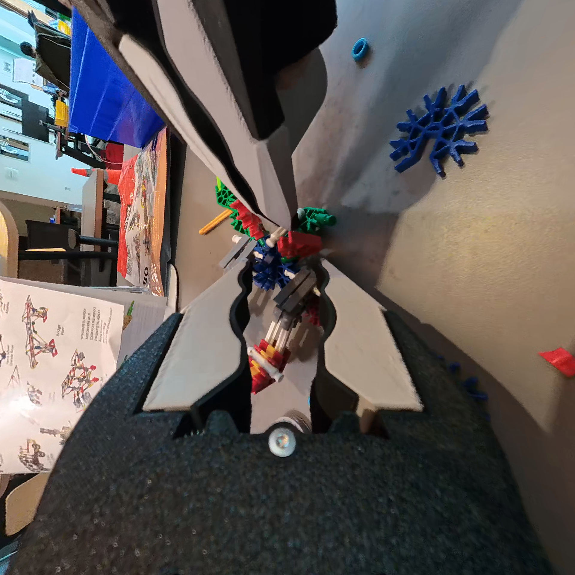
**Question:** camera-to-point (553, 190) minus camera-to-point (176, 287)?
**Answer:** -23.2cm

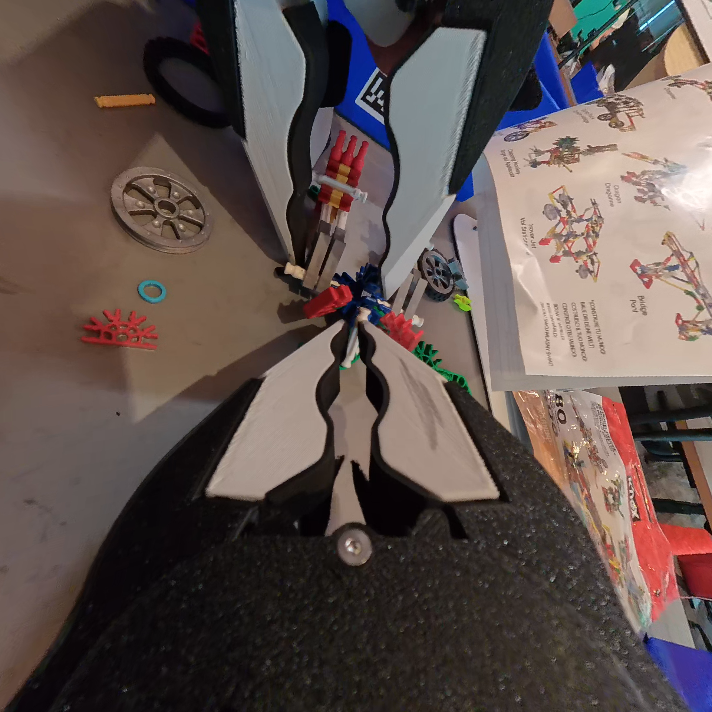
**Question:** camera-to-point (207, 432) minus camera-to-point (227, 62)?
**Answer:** -2.2cm

